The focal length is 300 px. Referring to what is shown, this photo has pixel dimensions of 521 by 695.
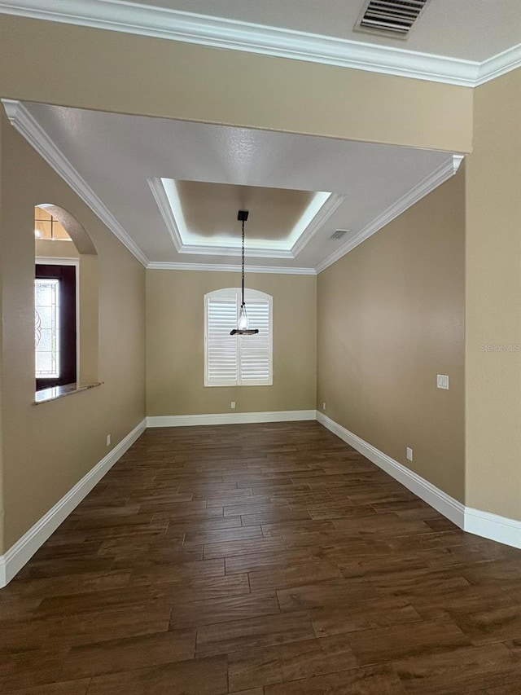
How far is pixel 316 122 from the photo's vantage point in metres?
2.10

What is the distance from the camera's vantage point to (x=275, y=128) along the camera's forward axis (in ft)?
6.76

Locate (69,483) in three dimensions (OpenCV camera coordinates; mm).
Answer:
(-1650, 1175, 2594)

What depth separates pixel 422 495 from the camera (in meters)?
2.84

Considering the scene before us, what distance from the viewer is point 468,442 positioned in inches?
91.9

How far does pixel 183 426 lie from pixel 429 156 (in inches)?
198

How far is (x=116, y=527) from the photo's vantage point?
7.86 feet

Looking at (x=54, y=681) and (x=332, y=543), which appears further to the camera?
(x=332, y=543)

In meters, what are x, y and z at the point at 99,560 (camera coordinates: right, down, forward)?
(-1.09, 1.44, 2.03)

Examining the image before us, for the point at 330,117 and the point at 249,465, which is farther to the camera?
the point at 249,465

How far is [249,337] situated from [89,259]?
10.1 ft

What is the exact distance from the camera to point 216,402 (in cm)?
561

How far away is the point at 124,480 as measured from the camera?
3246mm

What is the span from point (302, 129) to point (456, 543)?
125 inches

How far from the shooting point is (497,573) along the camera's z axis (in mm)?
1914

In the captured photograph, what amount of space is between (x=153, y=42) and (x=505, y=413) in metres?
3.51

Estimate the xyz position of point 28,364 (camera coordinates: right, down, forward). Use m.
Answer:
(-1.61, 0.12, 2.08)

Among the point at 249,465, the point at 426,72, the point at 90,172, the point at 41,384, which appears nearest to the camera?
the point at 426,72

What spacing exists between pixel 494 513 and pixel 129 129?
12.5 feet

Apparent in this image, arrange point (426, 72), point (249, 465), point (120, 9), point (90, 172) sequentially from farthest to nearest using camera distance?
1. point (249, 465)
2. point (90, 172)
3. point (426, 72)
4. point (120, 9)

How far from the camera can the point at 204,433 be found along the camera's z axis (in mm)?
4969

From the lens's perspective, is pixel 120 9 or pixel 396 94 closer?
pixel 120 9

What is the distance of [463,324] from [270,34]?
8.04 ft
